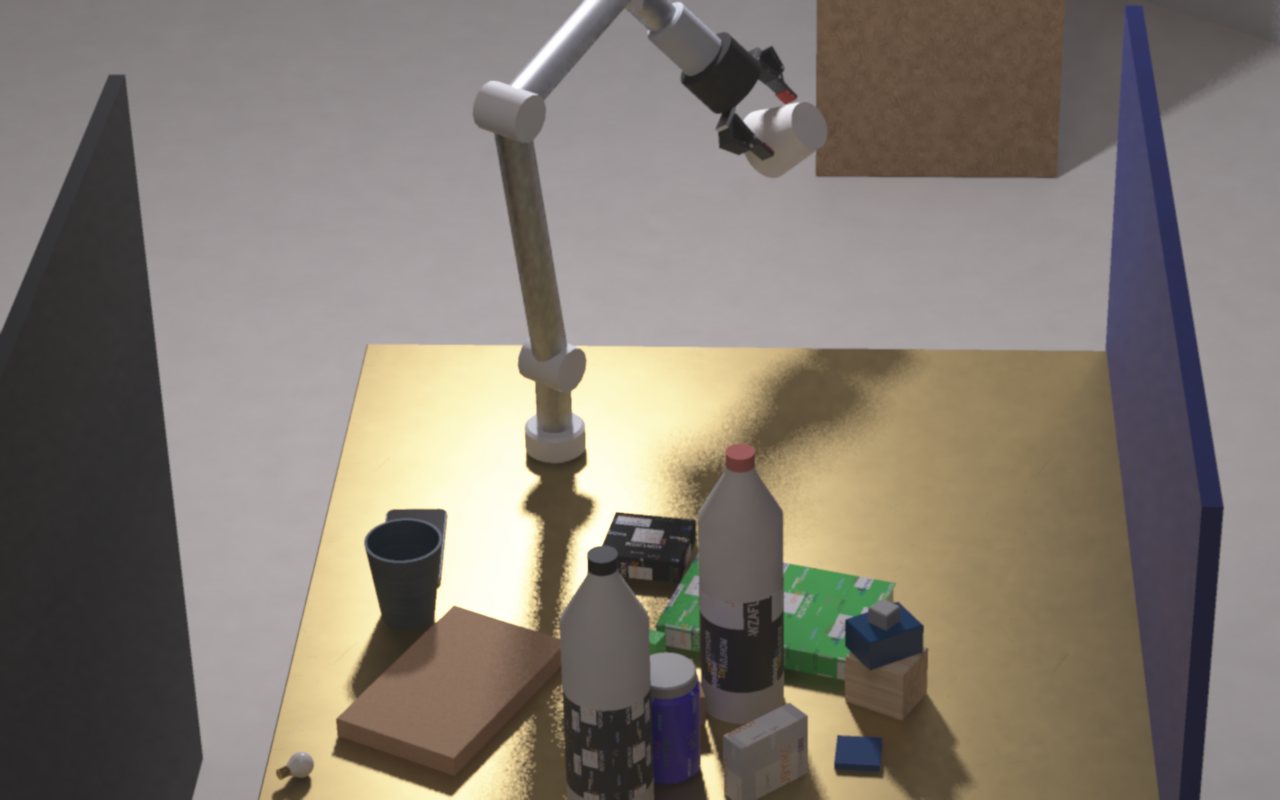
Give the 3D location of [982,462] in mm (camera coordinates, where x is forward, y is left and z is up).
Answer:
(3984, -401, -73)

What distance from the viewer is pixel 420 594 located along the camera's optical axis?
369.9 centimetres

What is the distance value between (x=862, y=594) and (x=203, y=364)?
2.040m

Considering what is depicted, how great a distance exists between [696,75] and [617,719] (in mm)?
1074

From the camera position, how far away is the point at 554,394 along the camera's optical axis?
156.17 inches

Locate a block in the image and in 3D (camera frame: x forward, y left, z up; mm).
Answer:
[883, 642], at (3531, -253, -251)

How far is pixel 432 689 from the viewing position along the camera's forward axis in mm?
3593

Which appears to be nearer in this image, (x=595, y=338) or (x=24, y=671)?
(x=24, y=671)

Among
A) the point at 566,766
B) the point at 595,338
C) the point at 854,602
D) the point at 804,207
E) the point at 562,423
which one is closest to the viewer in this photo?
the point at 566,766

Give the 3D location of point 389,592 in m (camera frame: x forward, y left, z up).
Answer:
(3.696, 0.272, -0.209)

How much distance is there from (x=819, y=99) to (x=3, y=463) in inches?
104.91

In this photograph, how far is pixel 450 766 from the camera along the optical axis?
11.483 feet

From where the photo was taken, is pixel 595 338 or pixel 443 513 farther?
pixel 595 338

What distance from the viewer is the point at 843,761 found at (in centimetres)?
349.8

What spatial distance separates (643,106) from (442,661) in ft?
9.007

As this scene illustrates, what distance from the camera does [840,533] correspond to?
3865 millimetres

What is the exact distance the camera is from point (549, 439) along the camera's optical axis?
398.5 cm

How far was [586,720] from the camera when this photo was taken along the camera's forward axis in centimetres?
334.9
